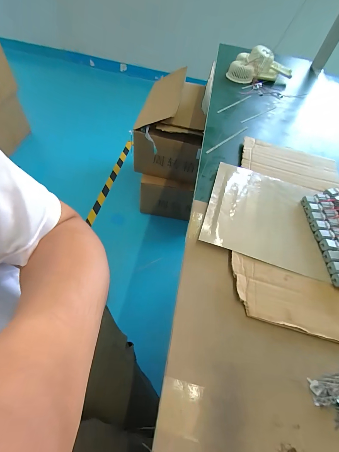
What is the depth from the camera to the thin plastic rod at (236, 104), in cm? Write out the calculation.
Opposite edges: (217, 113), (251, 95)
Actual size parallel to the image plane ≈ 11.2 cm
Size in pixels = √((251 − 217)² + (113 − 95)²) = 38 px
Focal length ≈ 220 px
Distance from the camera = focal length × actual size ÷ size in pixels = 220 × 11.2 ÷ 38 = 64.8 cm
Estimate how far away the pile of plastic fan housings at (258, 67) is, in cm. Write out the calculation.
Opposite edges: (226, 76), (291, 69)
Actual size parallel to the image plane ≈ 22.3 cm
Size in pixels = √((291 − 226)² + (76 − 69)²) = 65 px
Distance from the camera = focal length × actual size ÷ size in pixels = 220 × 22.3 ÷ 65 = 75.5 cm
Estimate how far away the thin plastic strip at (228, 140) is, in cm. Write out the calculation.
Opposite edges: (205, 153), (247, 127)
Actual size parallel to the image plane ≈ 11.9 cm
Size in pixels = √((247 − 205)² + (153 − 127)²) = 49 px
Distance from the camera = focal length × actual size ÷ size in pixels = 220 × 11.9 ÷ 49 = 53.4 cm
